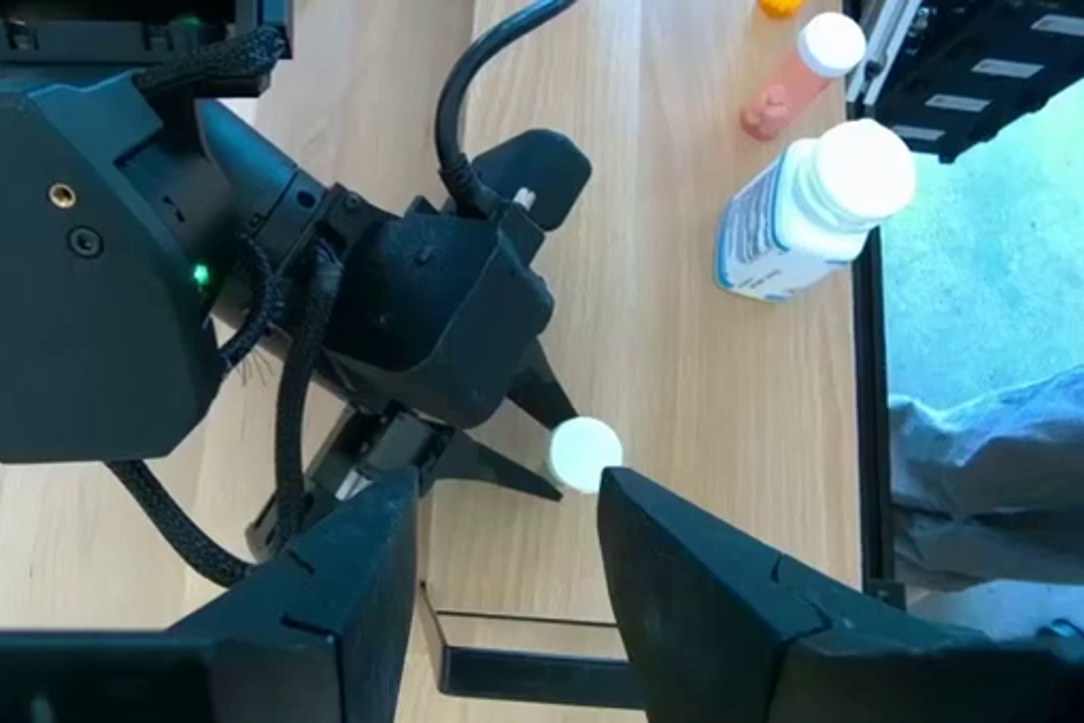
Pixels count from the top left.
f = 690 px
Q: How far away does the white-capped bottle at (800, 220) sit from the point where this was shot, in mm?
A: 277 mm
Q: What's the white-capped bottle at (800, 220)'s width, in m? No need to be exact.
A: 0.05 m
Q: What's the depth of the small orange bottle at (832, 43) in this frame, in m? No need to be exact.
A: 0.29 m
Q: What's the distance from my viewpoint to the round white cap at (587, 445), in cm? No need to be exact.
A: 26 cm
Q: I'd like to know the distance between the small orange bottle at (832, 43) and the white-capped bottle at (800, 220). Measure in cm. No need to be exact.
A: 8 cm
